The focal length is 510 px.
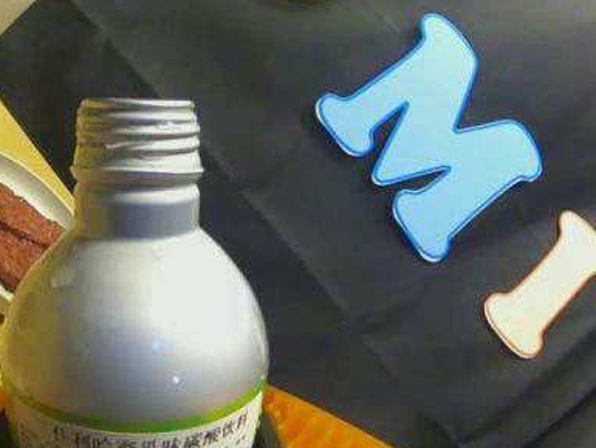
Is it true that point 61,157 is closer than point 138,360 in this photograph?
No

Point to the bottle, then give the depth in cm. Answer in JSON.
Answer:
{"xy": [132, 357], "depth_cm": 8.6}

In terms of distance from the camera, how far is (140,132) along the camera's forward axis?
0.295 ft

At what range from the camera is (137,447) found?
8.9 cm

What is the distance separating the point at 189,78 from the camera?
650mm

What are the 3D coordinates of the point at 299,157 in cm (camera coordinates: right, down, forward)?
(0.4, -10.3, 69.5)

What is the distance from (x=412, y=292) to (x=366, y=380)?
176 mm

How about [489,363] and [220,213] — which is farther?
[489,363]

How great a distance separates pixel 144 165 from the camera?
0.298 feet

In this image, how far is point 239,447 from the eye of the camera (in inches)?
4.28

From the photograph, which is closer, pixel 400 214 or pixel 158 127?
pixel 158 127

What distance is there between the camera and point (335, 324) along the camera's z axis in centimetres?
75.3

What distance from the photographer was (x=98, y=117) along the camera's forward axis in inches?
3.51

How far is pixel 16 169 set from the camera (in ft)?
1.367

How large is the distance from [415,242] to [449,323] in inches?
6.63

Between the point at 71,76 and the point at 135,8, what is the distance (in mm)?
144

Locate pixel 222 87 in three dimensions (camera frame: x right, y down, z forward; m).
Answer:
(-0.097, -0.211, 0.660)
